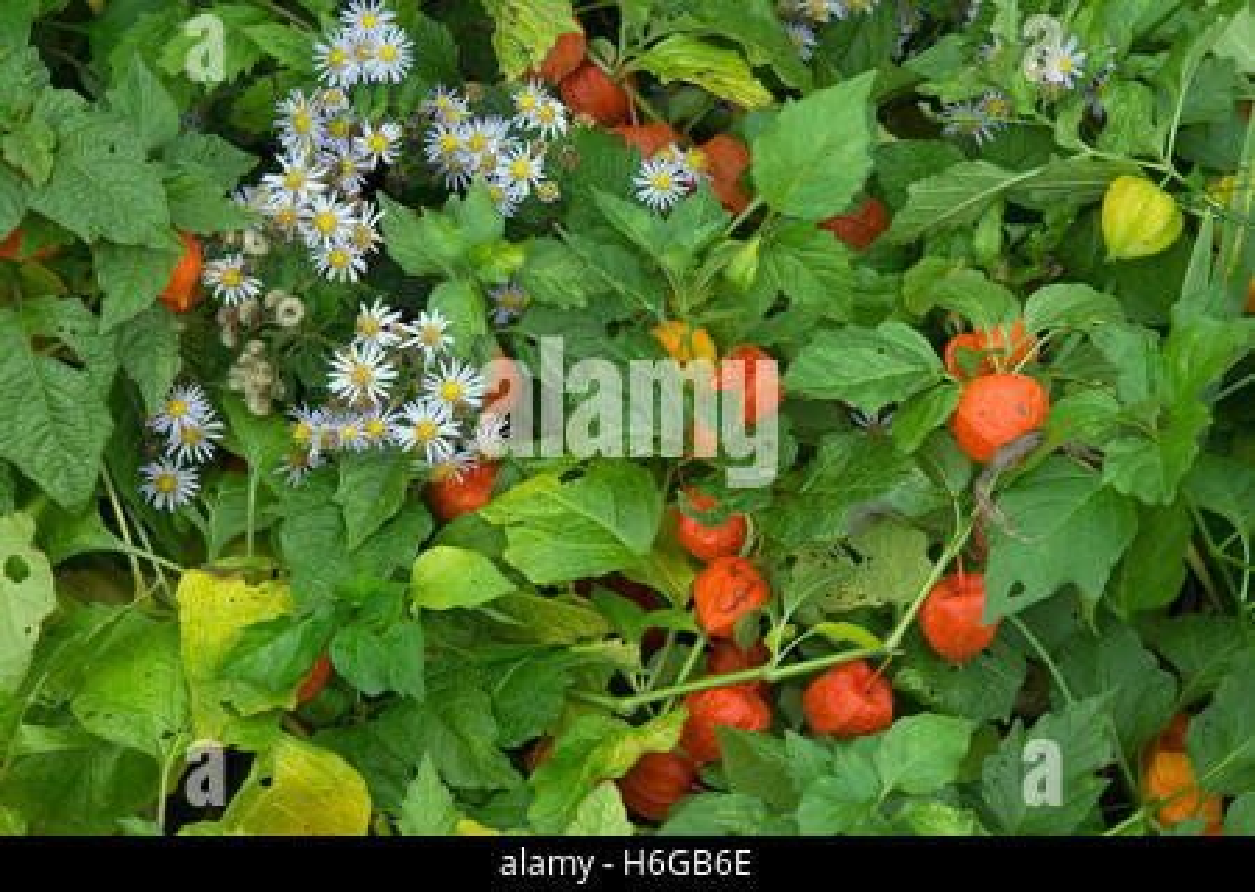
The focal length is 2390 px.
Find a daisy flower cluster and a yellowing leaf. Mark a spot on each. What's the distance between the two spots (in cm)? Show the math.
Daisy flower cluster: pixel (397, 400), depth ≈ 115.9 cm
Yellowing leaf: pixel (216, 642), depth ≈ 115.2 cm
Gap across the image ≈ 14.6 cm
Depth gap = 115.9 - 115.2 = 0.7 cm
Distance = √(gap across the image² + depth gap²) = √(14.6² + 0.7²) = 14.6 cm
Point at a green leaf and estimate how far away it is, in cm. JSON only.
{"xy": [578, 522], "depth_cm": 115.4}
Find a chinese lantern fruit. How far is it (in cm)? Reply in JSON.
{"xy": [997, 413], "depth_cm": 111.1}
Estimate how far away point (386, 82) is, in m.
1.22
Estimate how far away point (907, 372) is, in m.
1.12
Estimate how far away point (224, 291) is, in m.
1.18
